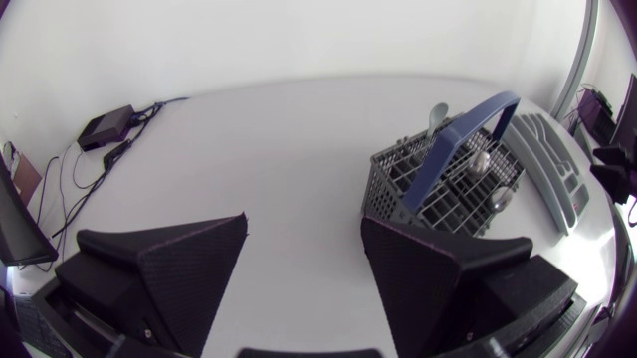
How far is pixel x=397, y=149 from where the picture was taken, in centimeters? 26.4 cm
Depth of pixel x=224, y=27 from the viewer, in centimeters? 47.7 cm
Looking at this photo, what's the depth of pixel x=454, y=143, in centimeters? 14.1 cm
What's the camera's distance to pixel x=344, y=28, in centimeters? 52.0 cm
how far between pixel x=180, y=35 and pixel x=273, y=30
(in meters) 0.256 m
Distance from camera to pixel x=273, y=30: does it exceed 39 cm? yes
